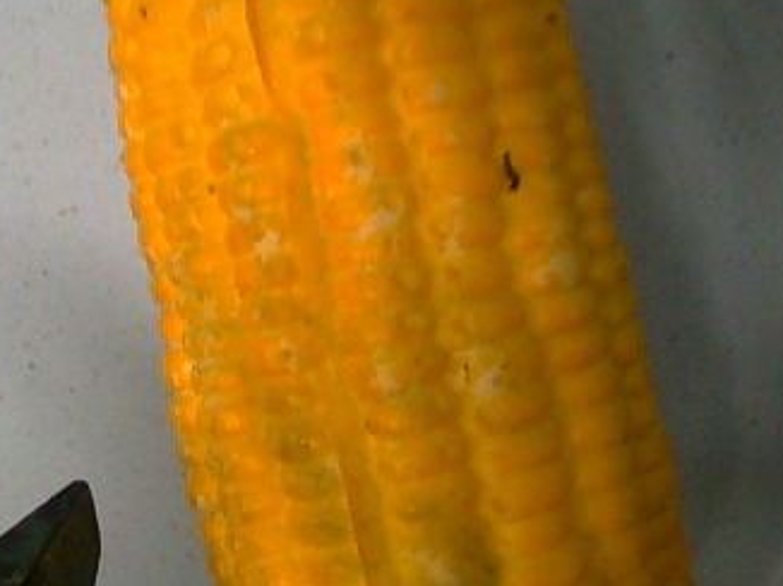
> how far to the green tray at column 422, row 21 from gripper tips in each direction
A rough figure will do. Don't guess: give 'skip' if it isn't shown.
skip
